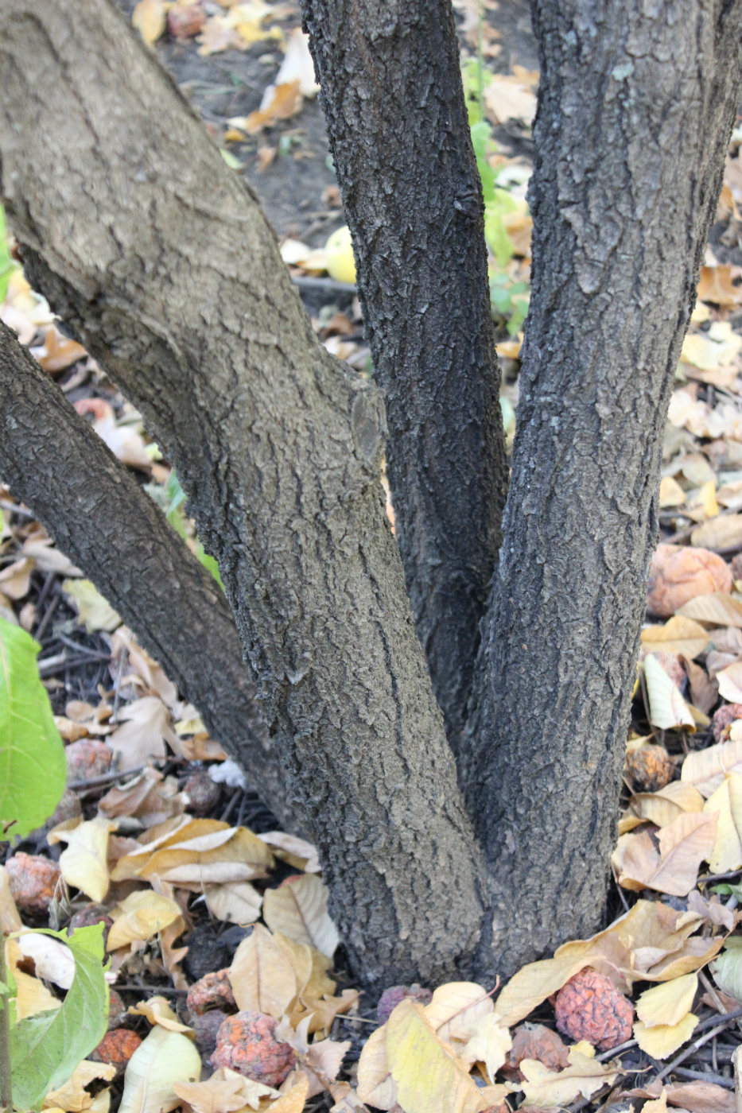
the depth at the curled dry leaf at (669, 856)?
Answer:
666 mm
the depth at the dried fruit on ground at (253, 1049)?
Answer:
600 mm
the depth at point (650, 862)?
Answer:
674 mm
the depth at point (408, 521)?
Answer:
671 mm
the depth at point (638, 246)?
Answer:
485 mm
the depth at point (218, 321)?
Answer:
448 mm
